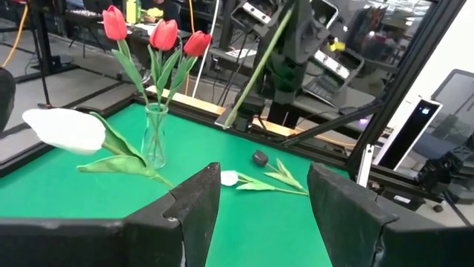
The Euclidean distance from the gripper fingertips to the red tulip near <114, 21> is 35.8 cm.
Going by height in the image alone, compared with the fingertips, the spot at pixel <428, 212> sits lower.
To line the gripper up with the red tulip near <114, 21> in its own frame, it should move 19.3 cm to the left and 9.4 cm up.
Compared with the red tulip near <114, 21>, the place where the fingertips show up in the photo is lower.
